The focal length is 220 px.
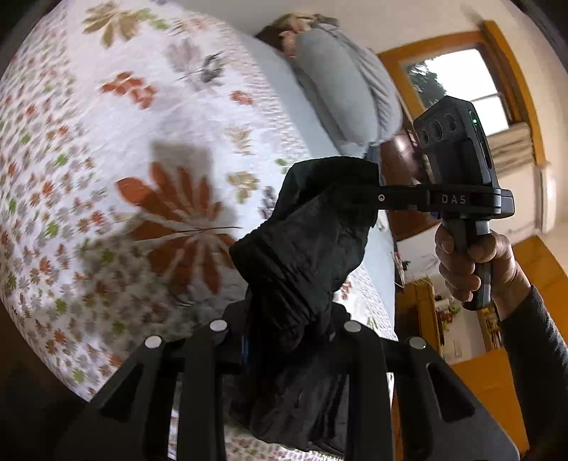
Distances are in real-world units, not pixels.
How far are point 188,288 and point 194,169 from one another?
149 millimetres

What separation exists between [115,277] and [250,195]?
252 mm

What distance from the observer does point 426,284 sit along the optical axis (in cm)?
216.1

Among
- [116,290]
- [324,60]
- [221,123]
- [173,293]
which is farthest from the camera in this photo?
[324,60]

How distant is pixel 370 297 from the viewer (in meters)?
0.78

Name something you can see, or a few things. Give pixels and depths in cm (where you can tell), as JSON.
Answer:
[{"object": "grey pillow", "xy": [348, 96], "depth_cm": 83.0}, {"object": "window", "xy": [462, 89]}, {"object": "black pants", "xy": [302, 248]}]

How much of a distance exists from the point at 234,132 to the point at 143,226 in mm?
264

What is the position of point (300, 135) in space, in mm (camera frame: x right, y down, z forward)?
(51, -325, 671)

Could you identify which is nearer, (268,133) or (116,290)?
(116,290)

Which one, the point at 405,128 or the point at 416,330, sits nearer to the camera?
the point at 405,128

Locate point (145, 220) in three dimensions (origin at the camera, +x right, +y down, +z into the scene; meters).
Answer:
(-0.135, -0.012, 0.179)

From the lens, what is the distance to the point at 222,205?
28.5cm

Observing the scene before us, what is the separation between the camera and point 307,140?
713 millimetres

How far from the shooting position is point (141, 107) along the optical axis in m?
0.18

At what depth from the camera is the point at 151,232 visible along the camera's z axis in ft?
0.59

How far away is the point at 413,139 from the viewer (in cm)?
153.8

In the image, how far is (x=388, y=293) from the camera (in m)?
1.10

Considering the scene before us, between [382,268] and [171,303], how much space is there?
1156mm
